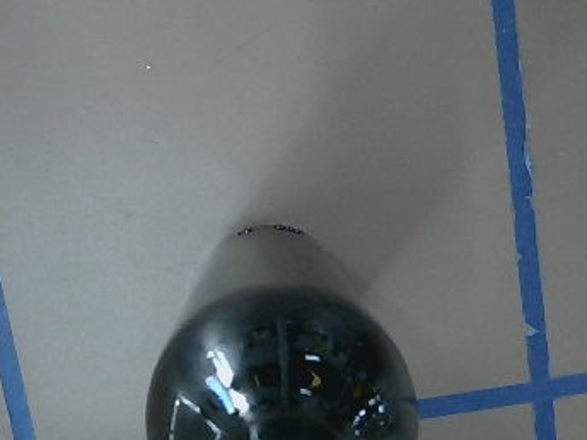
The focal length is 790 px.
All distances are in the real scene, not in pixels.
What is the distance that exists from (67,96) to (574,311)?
0.246 m

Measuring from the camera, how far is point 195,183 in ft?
1.136

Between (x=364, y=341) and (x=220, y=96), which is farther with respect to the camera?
(x=220, y=96)

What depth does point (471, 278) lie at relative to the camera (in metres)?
0.358

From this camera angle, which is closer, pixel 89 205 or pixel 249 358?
pixel 249 358

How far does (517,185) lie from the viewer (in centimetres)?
35.3

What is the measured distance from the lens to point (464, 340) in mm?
362

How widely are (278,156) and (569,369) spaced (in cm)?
16.6

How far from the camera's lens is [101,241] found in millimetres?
348

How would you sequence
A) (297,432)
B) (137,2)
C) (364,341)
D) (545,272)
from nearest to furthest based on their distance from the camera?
(297,432) < (364,341) < (137,2) < (545,272)

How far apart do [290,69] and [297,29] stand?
0.017 m

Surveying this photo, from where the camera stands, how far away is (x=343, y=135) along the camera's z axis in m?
0.346

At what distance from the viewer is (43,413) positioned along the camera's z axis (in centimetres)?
35.9

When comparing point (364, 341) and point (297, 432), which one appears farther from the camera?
point (364, 341)

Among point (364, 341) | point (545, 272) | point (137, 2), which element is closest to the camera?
point (364, 341)

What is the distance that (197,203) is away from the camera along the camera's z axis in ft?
1.141

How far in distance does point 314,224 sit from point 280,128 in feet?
0.147

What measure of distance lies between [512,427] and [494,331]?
4.8cm

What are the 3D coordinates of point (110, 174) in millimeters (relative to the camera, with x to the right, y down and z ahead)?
(-80, -20, 344)

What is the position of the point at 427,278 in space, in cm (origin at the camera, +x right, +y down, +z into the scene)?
(6.0, 2.7, 35.7)

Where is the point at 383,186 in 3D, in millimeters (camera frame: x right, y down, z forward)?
(39, -15, 350)

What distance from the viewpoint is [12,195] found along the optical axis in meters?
0.344

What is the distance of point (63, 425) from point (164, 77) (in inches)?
6.54
